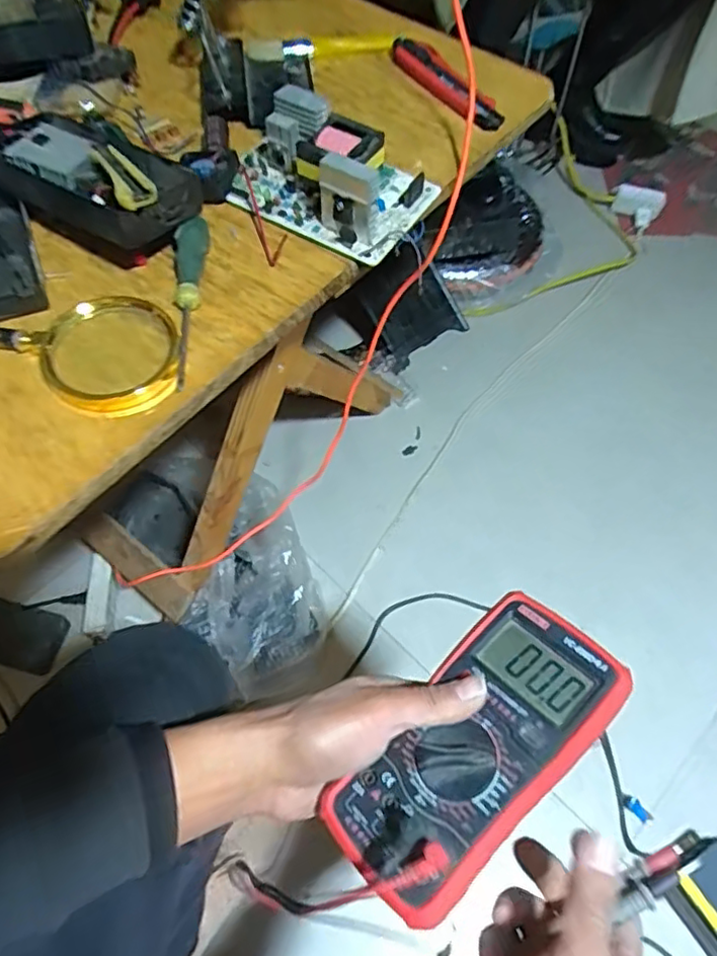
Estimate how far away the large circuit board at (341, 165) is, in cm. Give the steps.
Opposite edges: (265, 120), (435, 201)
Actual size ≈ 15.0 cm
Size in the image = sqrt((435 - 265)^2 + (201 - 120)^2) = 188 px
Focal length ≈ 630 px
Depth = focal length * actual size / size in the image = 630 * 15.0 / 188 = 50.3 cm
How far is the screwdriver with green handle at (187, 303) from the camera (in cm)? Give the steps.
Opposite edges: (180, 225), (183, 386)
Actual size ≈ 11.6 cm
Size in the image = sqrt((183 - 180)^2 + (386 - 225)^2) = 161 px
Depth = focal length * actual size / size in the image = 630 * 11.6 / 161 = 45.4 cm
